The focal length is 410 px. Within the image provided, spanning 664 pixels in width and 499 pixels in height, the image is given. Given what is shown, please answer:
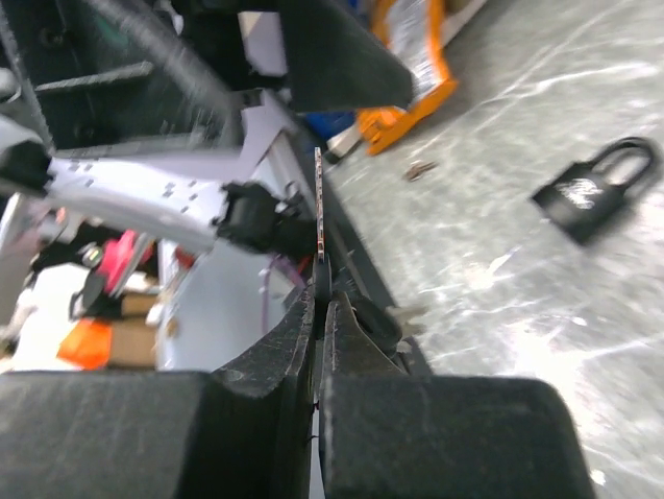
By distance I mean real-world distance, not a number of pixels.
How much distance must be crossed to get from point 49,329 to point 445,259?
8.758 ft

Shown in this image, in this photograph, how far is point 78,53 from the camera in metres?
0.140

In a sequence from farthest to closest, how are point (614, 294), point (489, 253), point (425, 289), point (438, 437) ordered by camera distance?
point (425, 289) > point (489, 253) > point (614, 294) > point (438, 437)

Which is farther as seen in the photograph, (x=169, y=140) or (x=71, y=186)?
(x=71, y=186)

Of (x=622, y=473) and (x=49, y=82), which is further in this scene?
(x=622, y=473)

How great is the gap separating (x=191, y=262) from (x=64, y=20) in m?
0.887

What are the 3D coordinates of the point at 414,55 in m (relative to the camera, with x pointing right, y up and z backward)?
(0.094, 0.220, -0.462)

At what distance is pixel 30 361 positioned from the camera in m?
2.229

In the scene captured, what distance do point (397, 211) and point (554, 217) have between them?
20.6 cm

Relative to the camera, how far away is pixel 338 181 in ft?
2.049

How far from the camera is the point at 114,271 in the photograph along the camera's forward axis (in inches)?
54.87

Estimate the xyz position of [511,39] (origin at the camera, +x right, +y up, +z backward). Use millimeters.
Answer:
(200, 235, -449)

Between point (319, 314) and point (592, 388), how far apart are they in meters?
0.272

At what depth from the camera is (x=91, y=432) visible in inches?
1.24

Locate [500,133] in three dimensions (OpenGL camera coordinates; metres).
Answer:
(0.176, 0.121, -0.422)

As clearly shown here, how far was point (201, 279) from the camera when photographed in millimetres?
915

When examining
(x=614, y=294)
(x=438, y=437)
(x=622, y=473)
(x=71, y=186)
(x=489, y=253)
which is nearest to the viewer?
(x=438, y=437)

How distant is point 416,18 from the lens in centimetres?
47.2

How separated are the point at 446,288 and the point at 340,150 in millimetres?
291

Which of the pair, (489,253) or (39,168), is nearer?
(489,253)

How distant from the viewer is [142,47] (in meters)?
0.118

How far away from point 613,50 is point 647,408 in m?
0.300

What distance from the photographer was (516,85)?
0.426m
